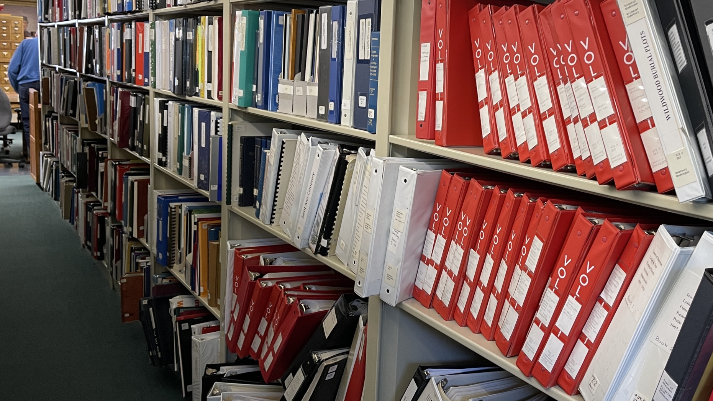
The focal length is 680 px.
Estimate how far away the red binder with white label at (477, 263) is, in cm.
135.0
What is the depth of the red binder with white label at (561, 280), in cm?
114.6
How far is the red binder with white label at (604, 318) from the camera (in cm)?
106.7
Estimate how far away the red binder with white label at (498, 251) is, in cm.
130.1
